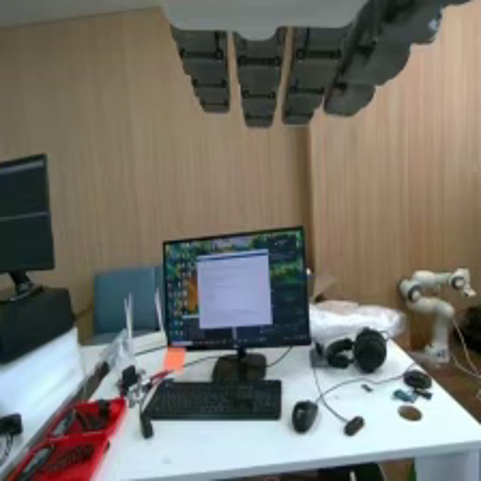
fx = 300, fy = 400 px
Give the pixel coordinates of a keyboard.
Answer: <213, 400>
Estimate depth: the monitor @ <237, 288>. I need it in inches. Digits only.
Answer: 43.3
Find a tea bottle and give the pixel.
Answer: Can't see any tea bottle
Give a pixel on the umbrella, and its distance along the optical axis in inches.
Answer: No umbrella in this image
